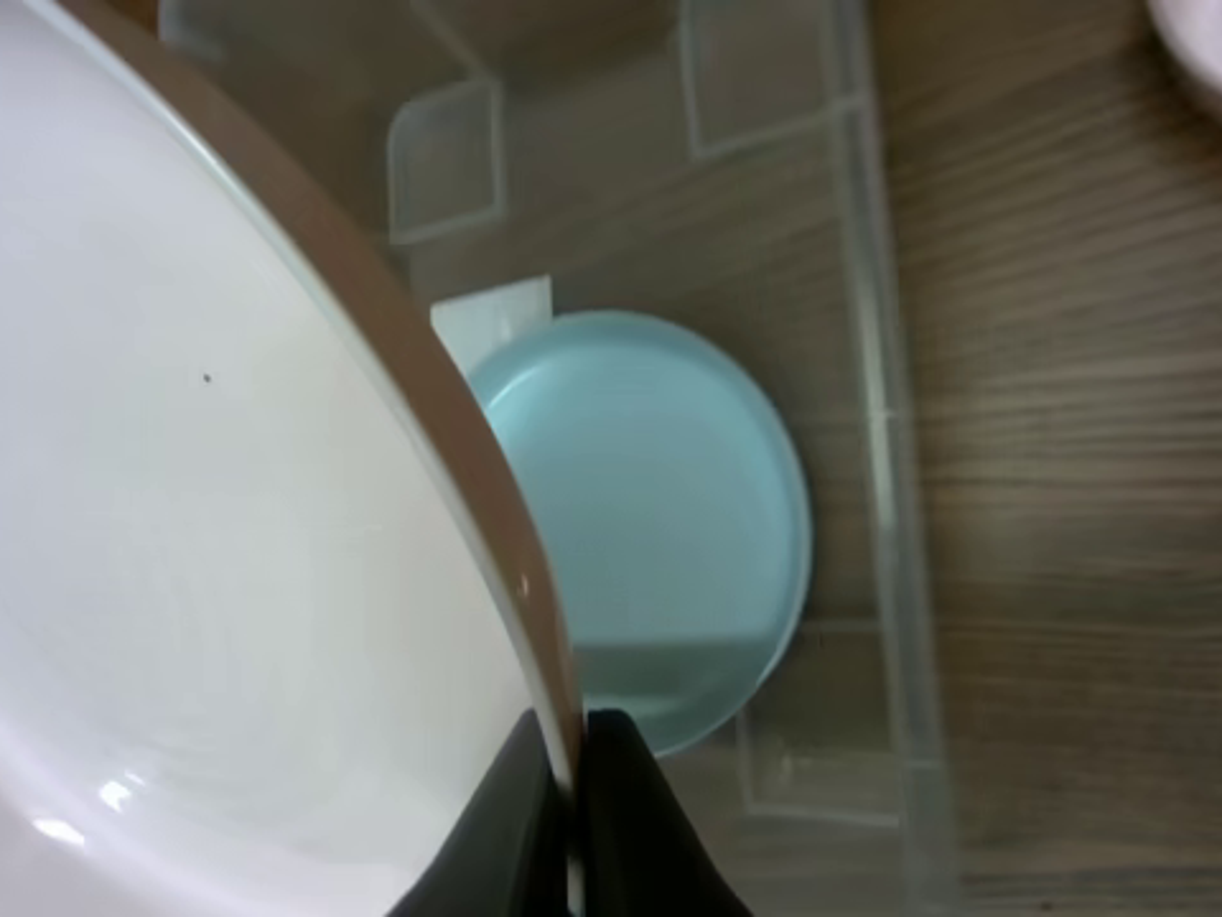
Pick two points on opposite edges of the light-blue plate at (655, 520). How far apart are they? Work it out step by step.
Physical size ≈ 17.0 cm
Opposite edges: (597, 316), (737, 710)
Size in pixels = √((737 - 597)² + (710 - 316)²) = 418 px
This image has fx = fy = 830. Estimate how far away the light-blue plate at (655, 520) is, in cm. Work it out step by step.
Depth = focal length × physical size / size in pixels = 830 × 17.0 / 418 = 33.8 cm
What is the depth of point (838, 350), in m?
0.34
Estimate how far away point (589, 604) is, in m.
0.36
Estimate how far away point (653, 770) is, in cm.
7.7
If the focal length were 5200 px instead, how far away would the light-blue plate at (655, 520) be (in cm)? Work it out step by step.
Depth = focal length × physical size / size in pixels = 5200 × 17.0 / 418 = 211.5 cm
